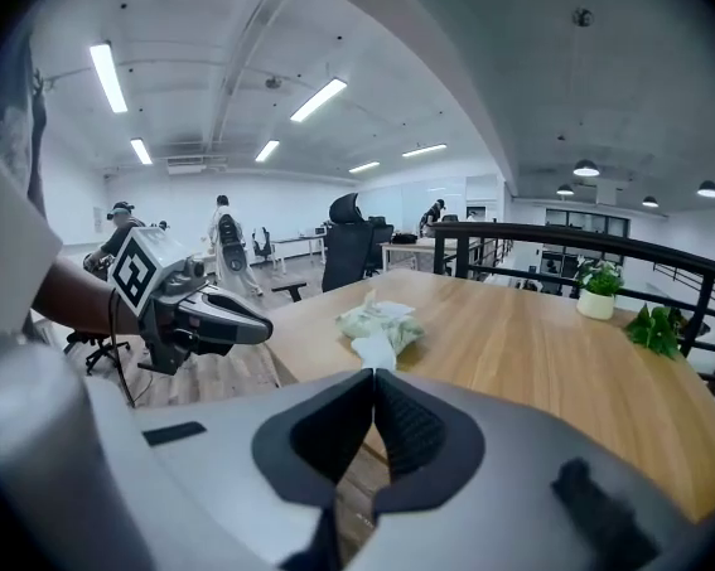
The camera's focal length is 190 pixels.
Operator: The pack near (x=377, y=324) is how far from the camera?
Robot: Maybe 37.0 centimetres.
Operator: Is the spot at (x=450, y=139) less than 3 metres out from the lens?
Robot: no
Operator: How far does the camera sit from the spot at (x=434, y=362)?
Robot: 33.4 centimetres.
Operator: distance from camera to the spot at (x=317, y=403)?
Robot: 6.9 centimetres or so.
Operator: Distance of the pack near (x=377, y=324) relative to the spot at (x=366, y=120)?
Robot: It's about 513.3 centimetres.
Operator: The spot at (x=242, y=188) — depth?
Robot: Approximately 479.2 centimetres.
